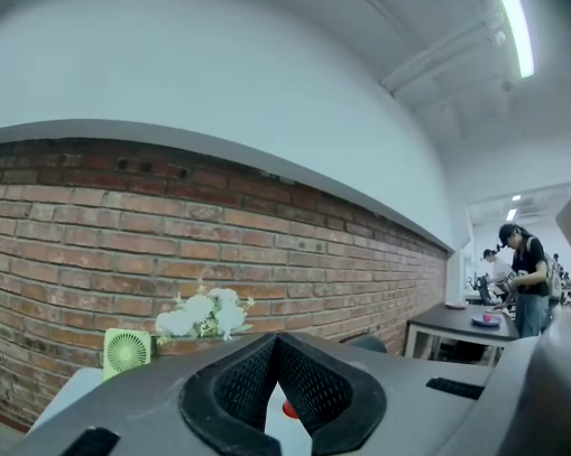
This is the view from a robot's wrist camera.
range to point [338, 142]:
25.2 in
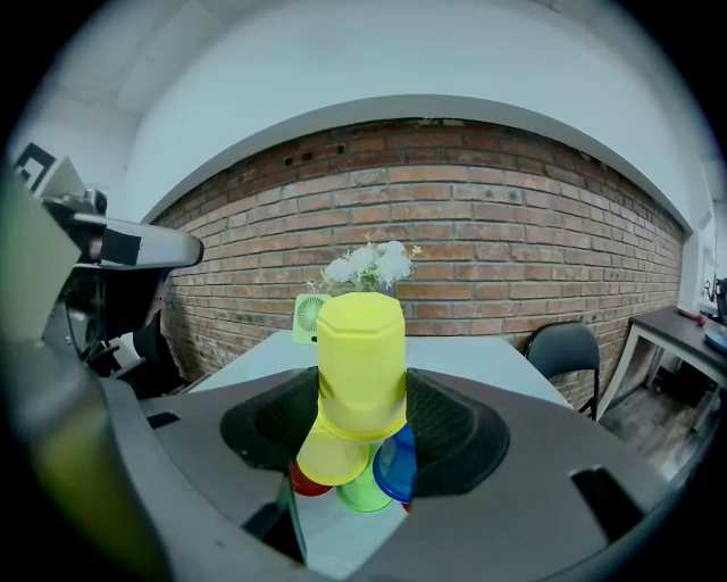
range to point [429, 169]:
16.8 in
